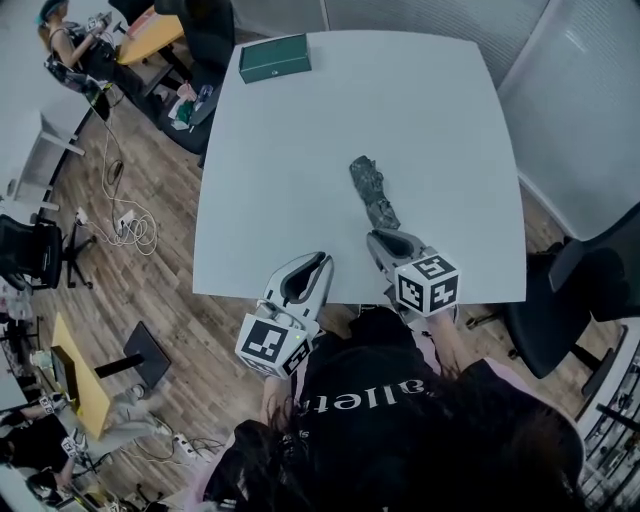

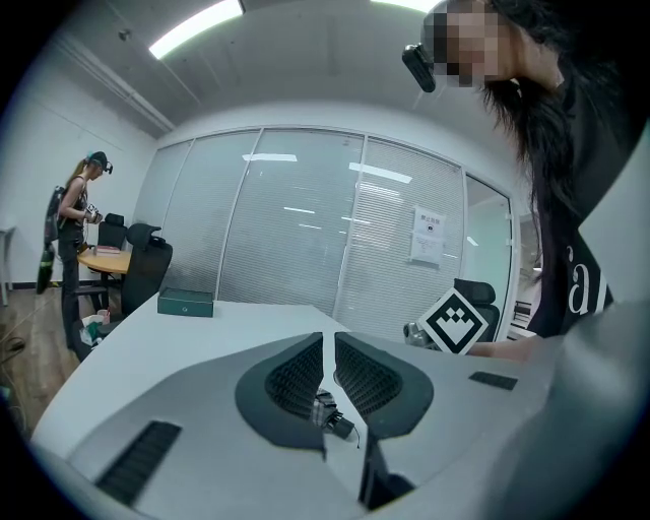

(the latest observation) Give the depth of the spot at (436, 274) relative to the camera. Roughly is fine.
Roughly 115 centimeters.
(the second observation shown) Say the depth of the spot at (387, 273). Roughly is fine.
Roughly 118 centimeters.
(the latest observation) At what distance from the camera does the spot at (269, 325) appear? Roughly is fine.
Roughly 65 centimeters.
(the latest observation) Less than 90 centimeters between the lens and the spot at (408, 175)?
No.
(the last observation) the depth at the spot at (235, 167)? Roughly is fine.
Roughly 128 centimeters.
